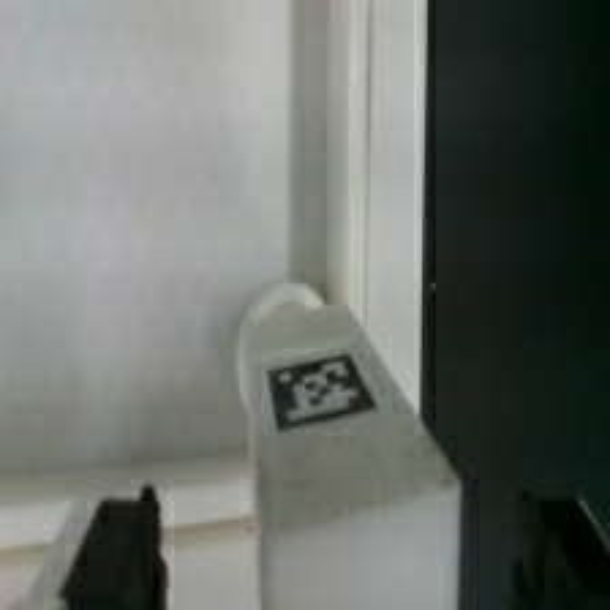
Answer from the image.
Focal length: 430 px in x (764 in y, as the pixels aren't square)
the point at (496, 336) depth from viewpoint: 19.1cm.
distance from the point at (42, 393) to the point at (488, 219): 17.7cm.
depth separation the point at (132, 483) to the point at (251, 113): 2.2cm.
the point at (488, 219) distance from lens: 19.0cm.
